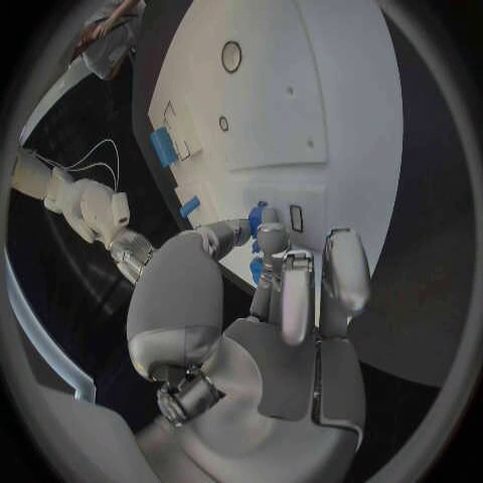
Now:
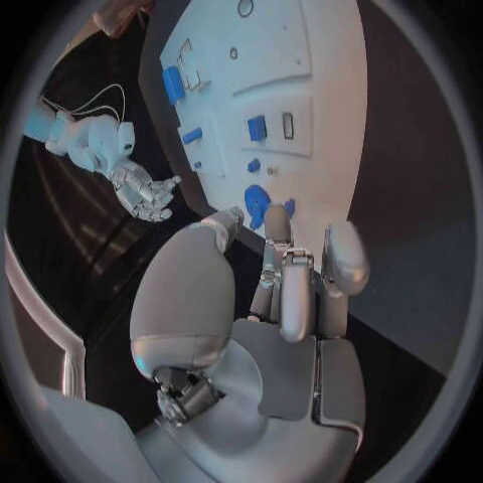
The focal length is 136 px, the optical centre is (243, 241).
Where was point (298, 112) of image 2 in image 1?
[309, 205]
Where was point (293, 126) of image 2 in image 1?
[302, 219]
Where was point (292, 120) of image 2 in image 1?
[301, 213]
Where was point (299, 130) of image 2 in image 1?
[309, 224]
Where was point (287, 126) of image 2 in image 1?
[295, 218]
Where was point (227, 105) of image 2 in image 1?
[224, 181]
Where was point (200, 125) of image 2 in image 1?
[197, 193]
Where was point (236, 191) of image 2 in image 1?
[242, 259]
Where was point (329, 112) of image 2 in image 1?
[348, 206]
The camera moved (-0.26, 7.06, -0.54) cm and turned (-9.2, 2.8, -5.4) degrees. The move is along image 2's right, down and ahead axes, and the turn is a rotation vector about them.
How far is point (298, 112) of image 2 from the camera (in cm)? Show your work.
Same point in image 1: (309, 205)
Lens distortion: too large to triangulate
Depth by eye ≈ 10.8 cm
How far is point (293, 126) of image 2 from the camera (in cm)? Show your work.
Same point in image 1: (302, 219)
Lens distortion: too large to triangulate
Depth by eye ≈ 12.1 cm
